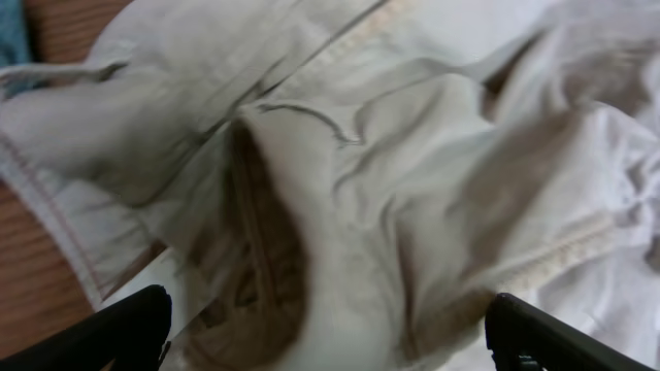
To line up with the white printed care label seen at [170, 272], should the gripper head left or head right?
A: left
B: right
A

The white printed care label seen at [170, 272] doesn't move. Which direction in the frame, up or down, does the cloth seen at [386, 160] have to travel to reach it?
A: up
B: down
B

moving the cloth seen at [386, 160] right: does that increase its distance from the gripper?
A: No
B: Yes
B

